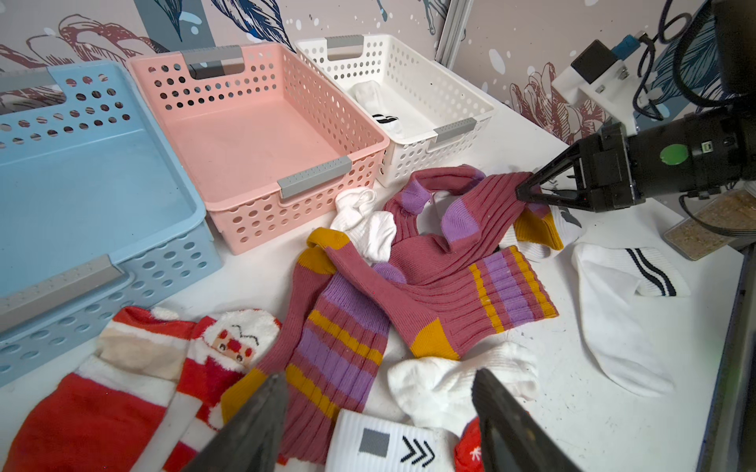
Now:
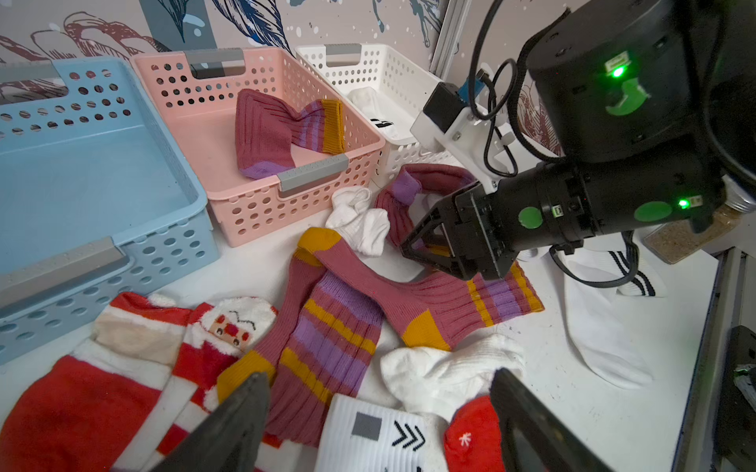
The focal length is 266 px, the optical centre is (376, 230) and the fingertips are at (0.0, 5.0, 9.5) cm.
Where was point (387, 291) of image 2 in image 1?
[395, 297]
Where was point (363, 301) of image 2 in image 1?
[369, 309]
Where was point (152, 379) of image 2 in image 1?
[157, 396]
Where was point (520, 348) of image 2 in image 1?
[533, 357]
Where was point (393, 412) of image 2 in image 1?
[401, 426]
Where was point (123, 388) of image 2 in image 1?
[128, 405]
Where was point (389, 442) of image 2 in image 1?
[398, 459]
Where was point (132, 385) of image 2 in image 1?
[137, 402]
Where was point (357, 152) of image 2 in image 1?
[361, 153]
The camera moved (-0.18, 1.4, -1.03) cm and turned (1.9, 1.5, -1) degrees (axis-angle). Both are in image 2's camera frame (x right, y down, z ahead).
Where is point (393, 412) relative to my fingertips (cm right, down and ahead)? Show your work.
Same point in image 1: (401, 426)
Lens distortion: small
Corrected for the turn = (401, 426) rotated by (-1.9, -1.5, 1) degrees = (391, 440)
Parallax in y = 440 - 412 = 28 px
Pixels from centre = 440 - 230 = 210 px
Depth = (focal length * move down - pixels from centre * move ahead) / parallax = (266 * 1.4 - 210 * (-1.03)) / 28 = (372.4 - (-216.3)) / 28 = 588.7 / 28 = 21.0 cm
Right of the camera ≈ 1.4 cm
Down from the camera ≈ 13.5 cm
Offset = (right, down, depth) - fingertips = (1.4, 13.5, 21.0) - (0.0, 5.0, 9.5) = (1.4, 8.5, 11.5) cm
Between the fingers? no
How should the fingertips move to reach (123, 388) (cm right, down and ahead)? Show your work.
Same point in image 1: (128, 405)
Lens distortion: small
Corrected for the turn = (128, 405) rotated by (-1.9, -1.5, 1) degrees = (105, 418)
Parallax in y = 418 - 388 = 30 px
Pixels from centre = 418 - 230 = 188 px
Depth = (focal length * move down - pixels from centre * move ahead) / parallax = (266 * 1.4 - 188 * (-1.03)) / 30 = (372.4 - (-193.64)) / 30 = 566.04 / 30 = 18.9 cm
Right of the camera ≈ -18.0 cm
Down from the camera ≈ 10.6 cm
Offset = (right, down, depth) - fingertips = (-18.0, 10.6, 18.9) - (0.0, 5.0, 9.5) = (-18.0, 5.6, 9.4) cm
Between the fingers? no
